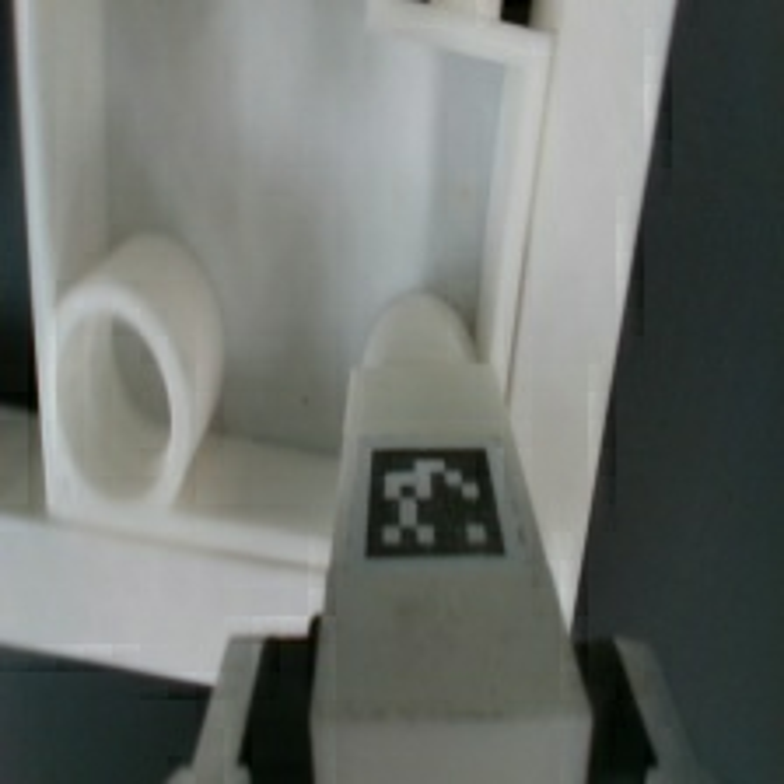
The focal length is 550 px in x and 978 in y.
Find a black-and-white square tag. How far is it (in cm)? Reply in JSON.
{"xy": [421, 502], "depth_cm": 8.1}
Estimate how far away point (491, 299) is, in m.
0.13
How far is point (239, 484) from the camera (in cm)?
14.1
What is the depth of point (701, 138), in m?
0.14
